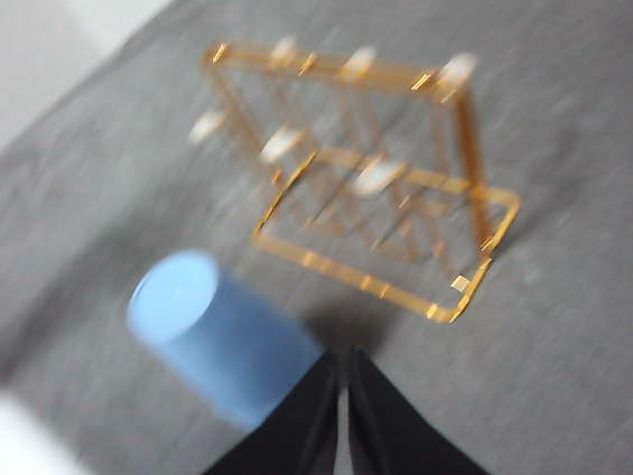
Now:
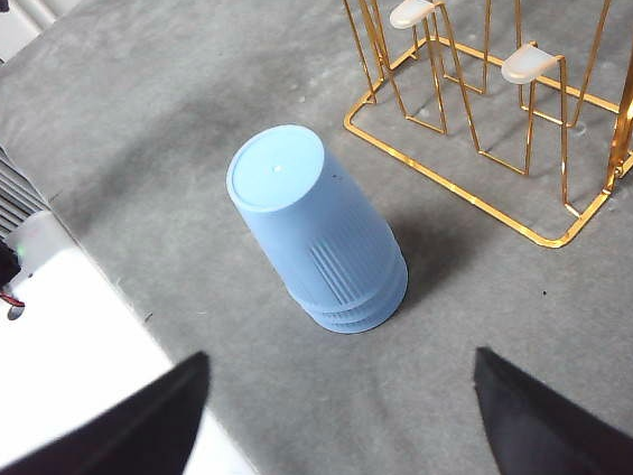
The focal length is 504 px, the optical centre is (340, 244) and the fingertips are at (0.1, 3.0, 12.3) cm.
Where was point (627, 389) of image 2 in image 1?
[536, 439]
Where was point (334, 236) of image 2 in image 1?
[243, 346]
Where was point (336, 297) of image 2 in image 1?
[260, 400]
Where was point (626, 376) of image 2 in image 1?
[533, 428]
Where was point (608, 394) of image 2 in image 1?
[521, 448]
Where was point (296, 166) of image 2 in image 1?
[191, 290]
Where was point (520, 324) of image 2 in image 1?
[434, 395]
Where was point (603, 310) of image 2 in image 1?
[502, 369]
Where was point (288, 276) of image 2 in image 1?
[209, 389]
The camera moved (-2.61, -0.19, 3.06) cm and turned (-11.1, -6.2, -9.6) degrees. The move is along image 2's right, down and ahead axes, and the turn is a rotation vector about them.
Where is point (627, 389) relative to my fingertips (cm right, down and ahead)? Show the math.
In image 1: (536, 439)
Lens distortion: small
Corrected for the turn = (536, 439) rotated by (11.1, 6.2, 9.6) degrees = (560, 373)
Shift in x = 560 − 627 = -67 px
Pixels from centre = 560 − 340 = 220 px
Depth = (focal length × move right − pixels from centre × move ahead) ÷ shift = (504 × (-2.61) − 220 × 3.06) ÷ (-67) = (-1315.44 − 673.2) ÷ (-67) = -1988.64 ÷ (-67) = 29.7 cm
Right of the camera = (x − centre x) × depth ÷ focal length = (627 − 340) × 29.7 ÷ 504 = 16.9 cm
Down from the camera = (y − centre y) × depth ÷ focal length = (389 − 244) × 29.7 ÷ 504 = 8.5 cm
Offset = (right, down, depth) − fingertips = (16.9, 8.5, 29.7) − (0.1, 3.0, 12.3) = (16.8, 5.5, 17.4) cm
Between the fingers? no
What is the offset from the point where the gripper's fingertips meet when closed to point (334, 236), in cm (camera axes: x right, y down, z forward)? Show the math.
In image 1: (243, 346)
Lens distortion: small
Corrected for the turn = (243, 346) rotated by (11.1, 6.2, 9.6) degrees = (293, 234)
Shift in x = 293 − 334 = -41 px
Pixels from centre = 293 − 340 = -47 px
Depth = (focal length × move right − pixels from centre × move ahead) ÷ shift = (504 × (-2.61) − (-47) × 3.06) ÷ (-41) = (-1315.44 − (-143.82)) ÷ (-41) = -1171.62 ÷ (-41) = 28.6 cm
Right of the camera = (x − centre x) × depth ÷ focal length = (334 − 340) × 28.6 ÷ 504 = -0.3 cm
Down from the camera = (y − centre y) × depth ÷ focal length = (236 − 244) × 28.6 ÷ 504 = -0.5 cm
Offset = (right, down, depth) − fingertips = (-0.3, -0.5, 28.6) − (0.1, 3.0, 12.3) = (-0.4, -3.5, 16.3) cm
Between the fingers? no
